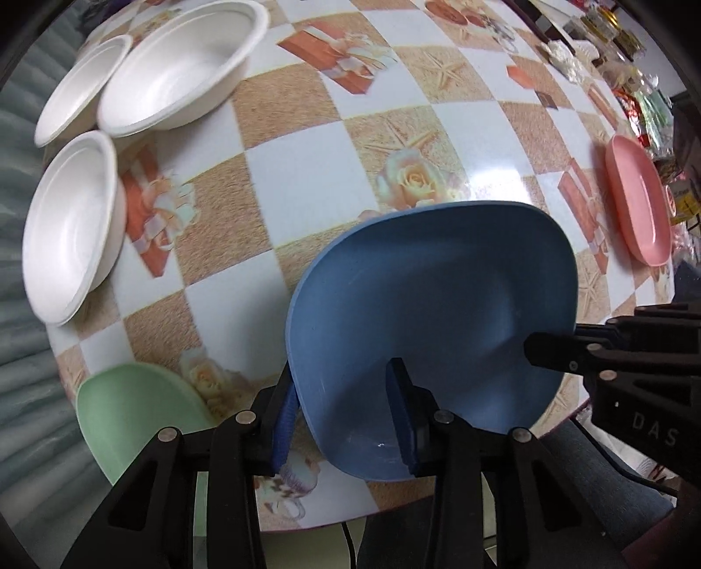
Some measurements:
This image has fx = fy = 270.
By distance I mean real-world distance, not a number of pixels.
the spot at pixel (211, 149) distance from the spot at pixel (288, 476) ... 19.3 cm
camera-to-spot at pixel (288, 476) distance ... 13.2 cm
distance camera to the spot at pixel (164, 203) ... 12.1 cm
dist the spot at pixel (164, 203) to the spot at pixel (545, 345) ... 21.7 cm
